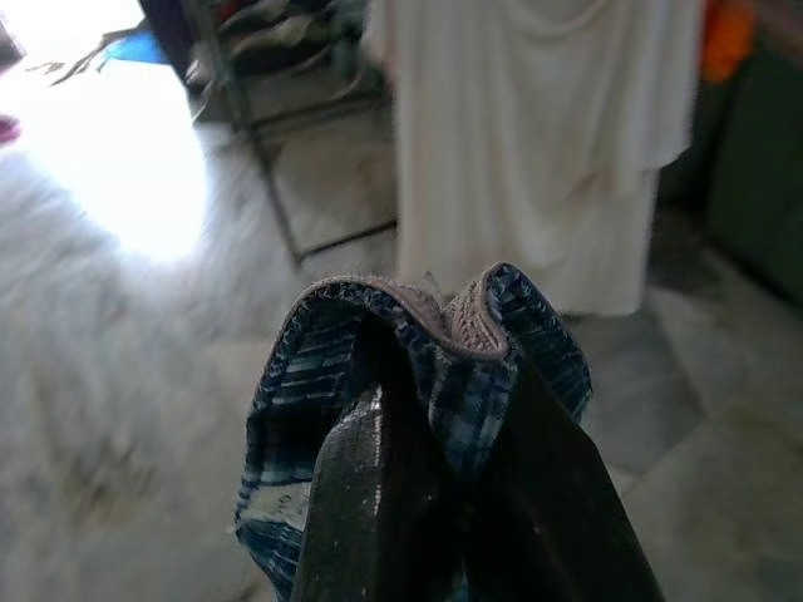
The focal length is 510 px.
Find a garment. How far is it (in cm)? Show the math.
Pixel: (542, 109)
Endpoints: (398, 157), (674, 157)
Size in pixels = 674 − 398 = 276 px
Physical size ≈ 40.1 cm
Depth = focal length × physical size ÷ size in pixels = 510 × 40.1 ÷ 276 = 74.1 cm
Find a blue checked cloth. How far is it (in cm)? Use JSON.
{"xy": [296, 383], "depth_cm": 9.9}
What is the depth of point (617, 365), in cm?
93.8
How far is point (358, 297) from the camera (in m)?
0.082
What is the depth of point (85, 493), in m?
0.836
